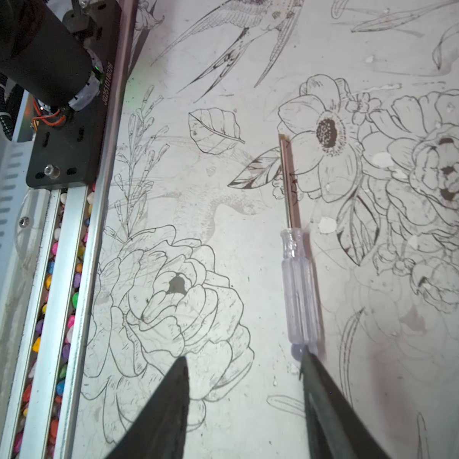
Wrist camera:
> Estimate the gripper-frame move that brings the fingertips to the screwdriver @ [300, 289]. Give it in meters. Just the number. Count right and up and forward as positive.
[0.038, -0.022, 0.068]
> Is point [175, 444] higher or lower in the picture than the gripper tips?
Lower
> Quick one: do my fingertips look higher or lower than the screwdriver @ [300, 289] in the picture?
Lower
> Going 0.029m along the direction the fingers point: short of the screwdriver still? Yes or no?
Yes
